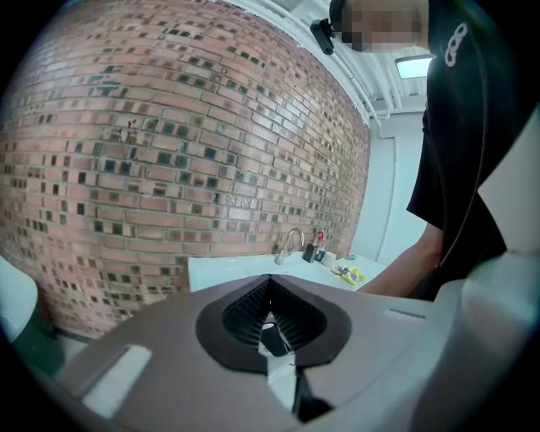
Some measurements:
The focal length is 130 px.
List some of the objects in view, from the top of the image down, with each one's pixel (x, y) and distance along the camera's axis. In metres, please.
clear bottle with red label: [320, 240], 0.955 m
chrome faucet: [285, 251], 0.740 m
white cup: [328, 260], 0.895 m
yellow plastic package: [350, 274], 0.703 m

